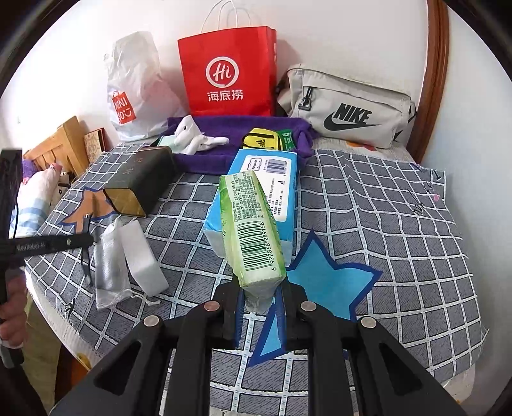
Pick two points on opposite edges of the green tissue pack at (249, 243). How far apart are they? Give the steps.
Physical size: about 3.1 cm
Endpoints: (224, 249), (279, 237)
Size in pixels = sqrt((279 - 224)^2 + (249 - 237)^2) = 56 px
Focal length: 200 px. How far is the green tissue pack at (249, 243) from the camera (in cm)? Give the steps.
Distance = focal length * physical size / size in pixels = 200 * 3.1 / 56 = 11.1 cm
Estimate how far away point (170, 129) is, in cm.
42.8
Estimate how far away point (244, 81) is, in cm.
39.0
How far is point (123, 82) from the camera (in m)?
0.317
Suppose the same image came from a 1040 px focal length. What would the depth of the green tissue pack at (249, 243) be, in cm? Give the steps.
Distance = focal length * physical size / size in pixels = 1040 * 3.1 / 56 = 57.6 cm
